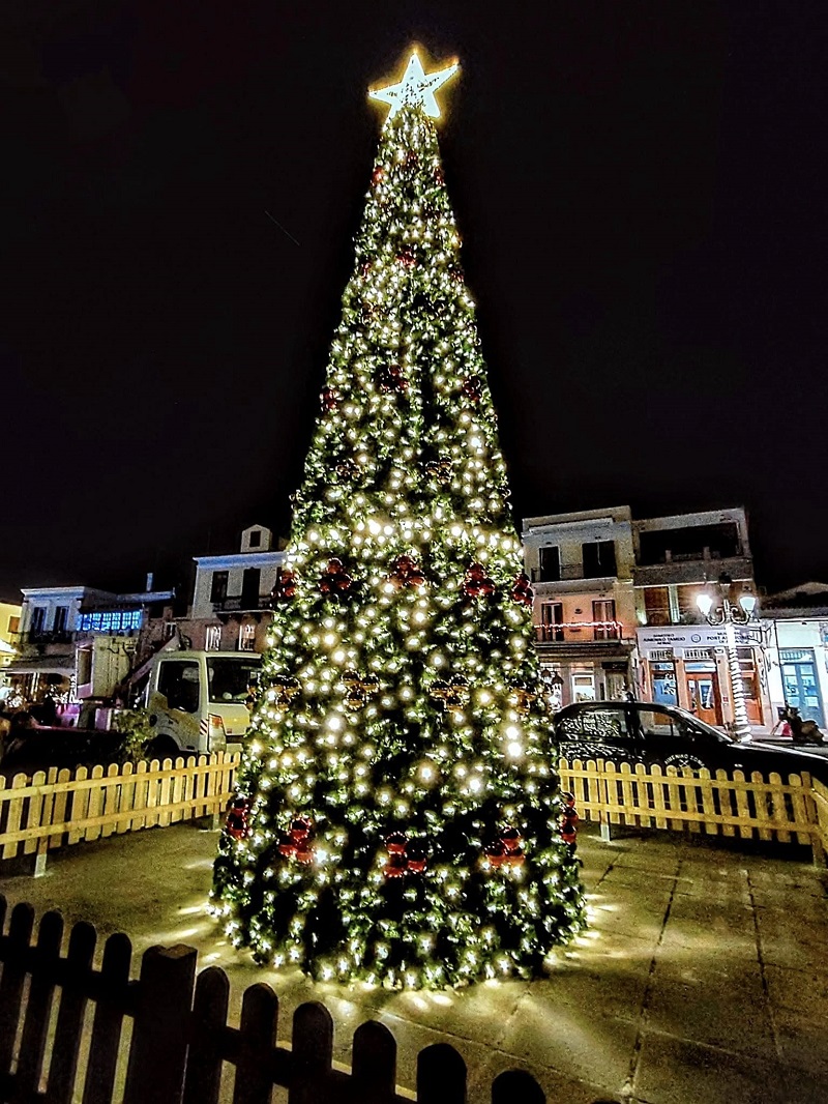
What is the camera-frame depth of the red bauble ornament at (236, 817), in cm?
426.6
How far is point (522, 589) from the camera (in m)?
4.82
